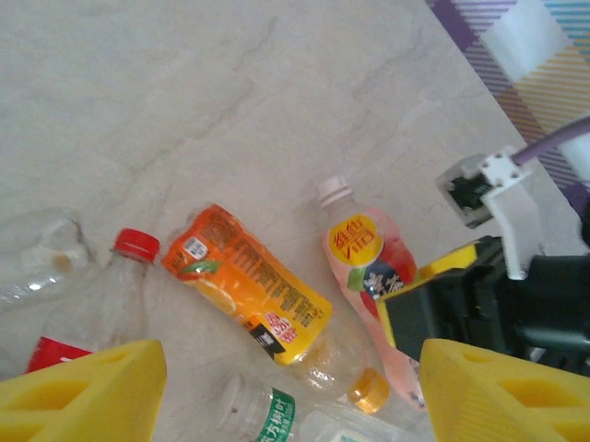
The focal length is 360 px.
Give me the side offset to the pink bottle seen at (364,253), measured from the fingertips. Measure in inches.

2.3 inches to the right

Determine how far the end effector tips are from the orange-labelled bottle seen at (249,285). Measure in inches.

6.4 inches

Checking: how far is the pink bottle seen at (364,253) from my camera right now (inches)?

11.4 inches

